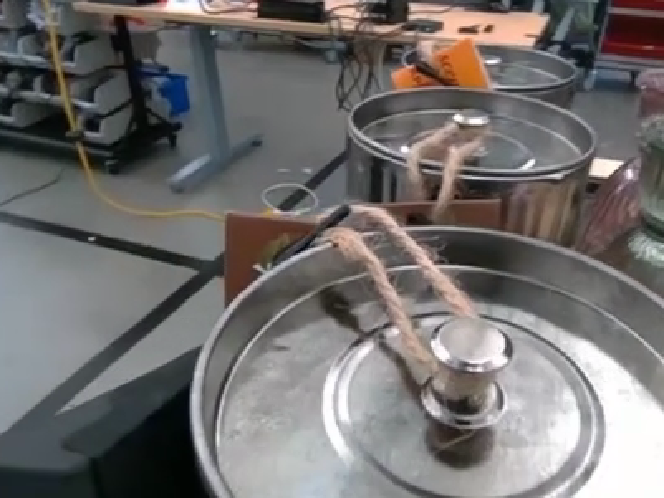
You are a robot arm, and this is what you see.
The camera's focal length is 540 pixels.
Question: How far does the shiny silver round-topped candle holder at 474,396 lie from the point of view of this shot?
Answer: 8.0 cm.

